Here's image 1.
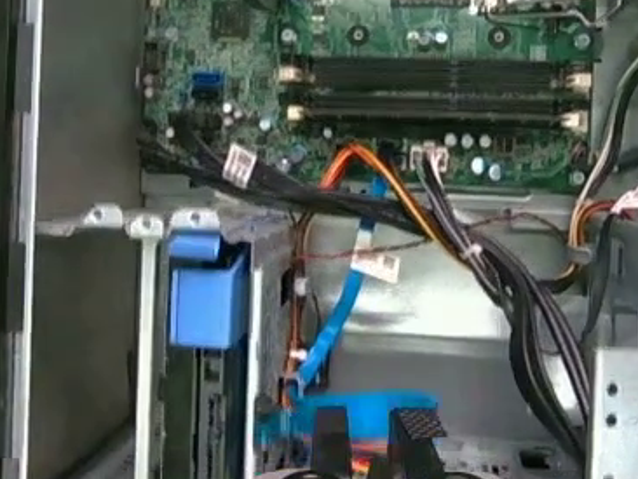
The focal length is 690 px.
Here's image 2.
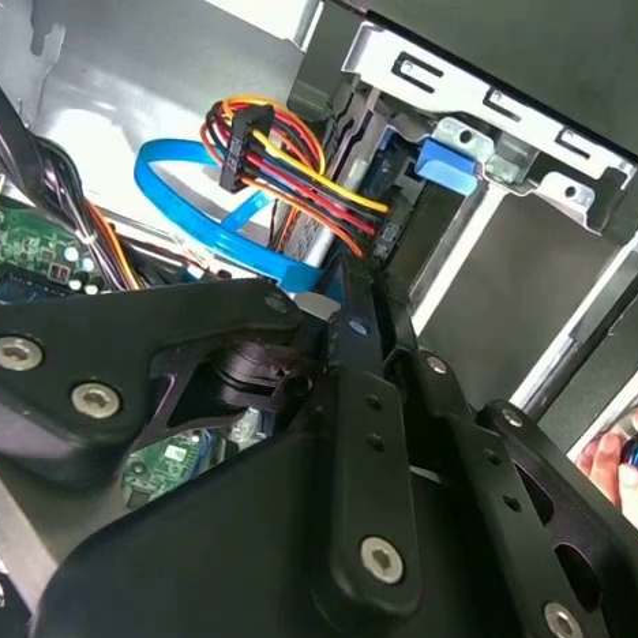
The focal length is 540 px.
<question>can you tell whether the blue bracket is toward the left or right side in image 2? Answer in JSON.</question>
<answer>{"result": "right"}</answer>
